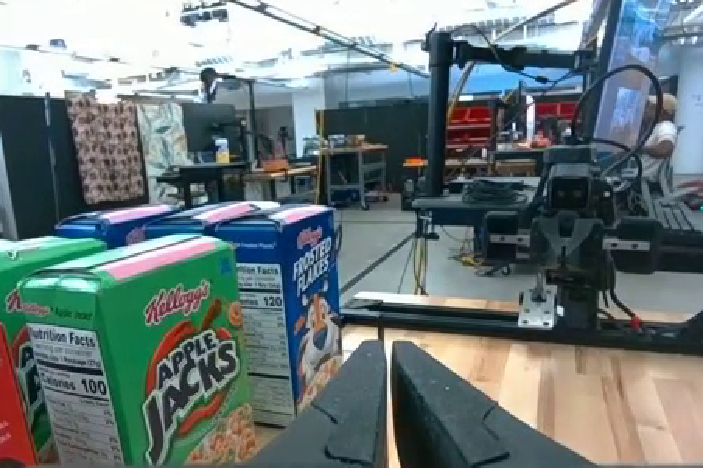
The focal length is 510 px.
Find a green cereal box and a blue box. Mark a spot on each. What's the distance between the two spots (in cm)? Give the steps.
Green cereal box: pixel (131, 308), depth ≈ 18.6 cm
Blue box: pixel (114, 227), depth ≈ 30.6 cm
Gap in the image plane ≈ 7.3 cm
Depth gap = 30.6 - 18.6 = 12.0 cm
Distance = sqrt(gap in the image plane^2 + depth gap^2) = sqrt(7.3^2 + 12.0^2) = 14.0 cm
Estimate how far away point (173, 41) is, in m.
5.366
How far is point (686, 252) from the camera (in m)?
1.001
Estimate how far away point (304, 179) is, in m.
5.843
